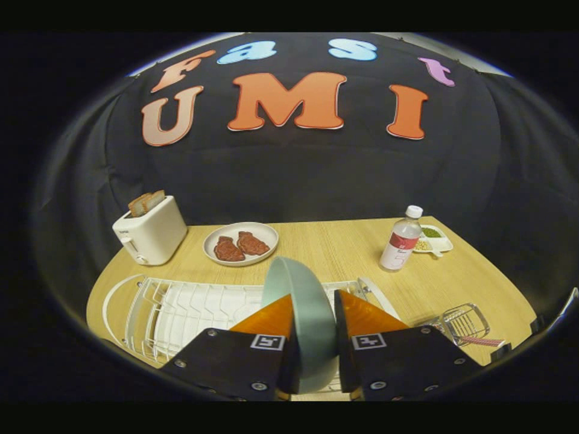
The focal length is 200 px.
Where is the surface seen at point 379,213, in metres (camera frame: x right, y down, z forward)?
(0.314, -0.018, 0.640)

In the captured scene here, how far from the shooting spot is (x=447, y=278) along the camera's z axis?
1.077 ft

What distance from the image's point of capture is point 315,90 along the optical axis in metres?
0.452

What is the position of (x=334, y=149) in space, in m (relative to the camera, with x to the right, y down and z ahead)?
(0.128, -0.232, 0.542)

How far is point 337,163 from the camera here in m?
0.564

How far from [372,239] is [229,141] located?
53.2cm

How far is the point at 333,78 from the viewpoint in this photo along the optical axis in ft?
1.397

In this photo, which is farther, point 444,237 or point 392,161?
point 392,161

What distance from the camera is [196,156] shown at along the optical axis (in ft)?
1.858

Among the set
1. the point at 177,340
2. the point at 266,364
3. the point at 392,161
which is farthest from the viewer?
the point at 392,161

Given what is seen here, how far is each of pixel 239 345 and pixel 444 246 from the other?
57.1cm

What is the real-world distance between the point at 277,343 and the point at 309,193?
57.3 centimetres

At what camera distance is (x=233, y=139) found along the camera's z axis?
53.8 centimetres

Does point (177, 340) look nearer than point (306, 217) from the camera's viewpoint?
Yes

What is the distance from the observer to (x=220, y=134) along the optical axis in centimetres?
52.9

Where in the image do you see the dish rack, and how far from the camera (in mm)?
[175,313], 292 mm

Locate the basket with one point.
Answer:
[464, 322]

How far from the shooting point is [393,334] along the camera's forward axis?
63mm

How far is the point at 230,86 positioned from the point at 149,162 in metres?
0.420
